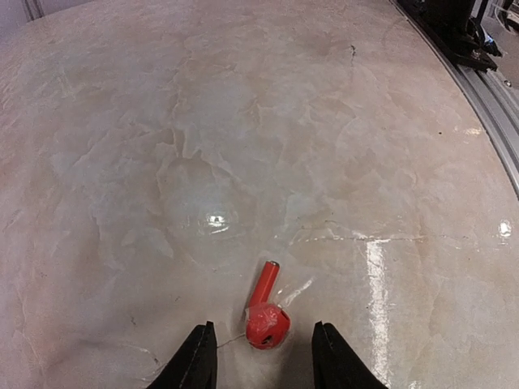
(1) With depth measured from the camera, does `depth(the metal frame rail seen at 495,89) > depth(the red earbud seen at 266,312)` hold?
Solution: yes
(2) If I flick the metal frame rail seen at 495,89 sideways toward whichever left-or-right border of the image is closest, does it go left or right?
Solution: right
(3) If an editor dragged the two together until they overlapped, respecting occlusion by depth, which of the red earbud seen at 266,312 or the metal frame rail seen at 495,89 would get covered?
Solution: the metal frame rail
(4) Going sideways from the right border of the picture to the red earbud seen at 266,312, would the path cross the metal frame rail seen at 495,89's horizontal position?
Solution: yes
